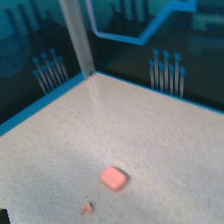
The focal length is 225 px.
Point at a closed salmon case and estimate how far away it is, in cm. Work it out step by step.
Pixel: (113, 177)
Edges: (106, 170), (123, 187)
Size in the image = sqrt((123 - 106)**2 + (187 - 170)**2) = 24 px
Actual size ~ 5.6 cm
Distance = focal length * actual size / size in the image = 225 * 5.6 / 24 = 52.5 cm
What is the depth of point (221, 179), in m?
0.470
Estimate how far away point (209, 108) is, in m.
0.644
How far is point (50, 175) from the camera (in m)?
0.562
